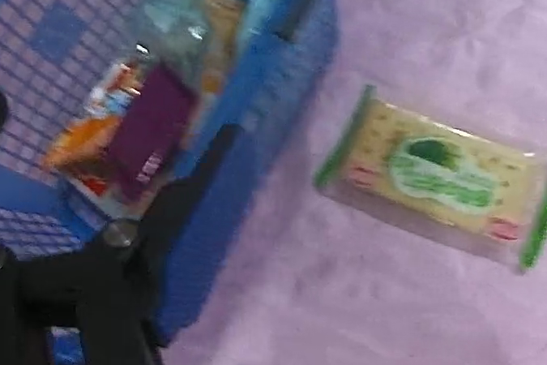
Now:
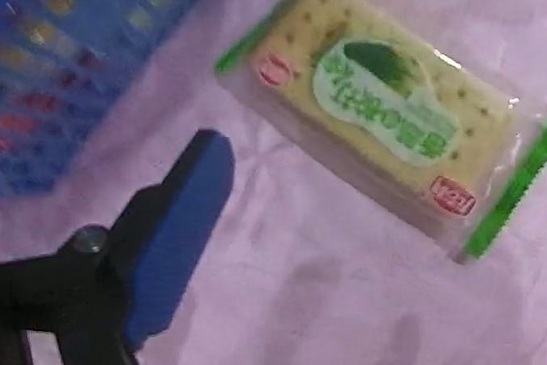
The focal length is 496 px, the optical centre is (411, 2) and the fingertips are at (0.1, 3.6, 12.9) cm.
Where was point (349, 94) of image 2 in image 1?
[416, 178]
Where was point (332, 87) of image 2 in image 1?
[403, 176]
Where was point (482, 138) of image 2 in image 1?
[515, 185]
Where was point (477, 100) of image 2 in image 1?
[506, 160]
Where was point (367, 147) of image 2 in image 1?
[437, 210]
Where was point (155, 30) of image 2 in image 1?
[263, 167]
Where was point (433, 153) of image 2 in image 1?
[484, 203]
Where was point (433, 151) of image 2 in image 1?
[484, 202]
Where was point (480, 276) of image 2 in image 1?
[538, 280]
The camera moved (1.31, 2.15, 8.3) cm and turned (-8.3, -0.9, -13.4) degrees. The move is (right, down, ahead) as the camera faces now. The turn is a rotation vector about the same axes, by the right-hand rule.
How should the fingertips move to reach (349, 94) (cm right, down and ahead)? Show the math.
In image 1: (416, 178)
Lens distortion: small
Corrected for the turn = (416, 178) rotated by (8.3, 0.9, 13.4) degrees = (392, 99)
Parallax in x = 392 - 349 = 43 px
Pixels from centre = 392 - 411 = -19 px
Depth = (focal length · move right - pixels from centre · move ahead) / parallax = (496 · 1.31 - (-19) · 8.3) / 43 = (649.76 - (-157.7)) / 43 = 807.46 / 43 = 18.8 cm
Right of the camera = (x - centre x) · depth / focal length = (349 - 411) · 18.8 / 496 = -2.4 cm
Down from the camera = (y - centre y) · depth / focal length = (94 - 2) · 18.8 / 496 = 3.5 cm
From the fingertips = (right, down, depth) - fingertips = (-2.4, 3.5, 18.8) - (0.1, 3.6, 12.9) = (-2.5, -0.1, 5.9) cm
Would closing now pinch that exact spot? no
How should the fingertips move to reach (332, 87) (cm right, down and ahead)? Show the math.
In image 1: (403, 176)
Lens distortion: small
Corrected for the turn = (403, 176) rotated by (8.3, 0.9, 13.4) degrees = (381, 94)
Parallax in x = 381 - 332 = 49 px
Pixels from centre = 381 - 411 = -30 px
Depth = (focal length · move right - pixels from centre · move ahead) / parallax = (496 · 1.31 - (-30) · 8.3) / 49 = (649.76 - (-249)) / 49 = 898.76 / 49 = 18.3 cm
Right of the camera = (x - centre x) · depth / focal length = (332 - 411) · 18.3 / 496 = -2.9 cm
Down from the camera = (y - centre y) · depth / focal length = (87 - 2) · 18.3 / 496 = 3.1 cm
From the fingertips = (right, down, depth) - fingertips = (-2.9, 3.1, 18.3) - (0.1, 3.6, 12.9) = (-3.0, -0.5, 5.4) cm
Would closing now pinch that exact spot? no
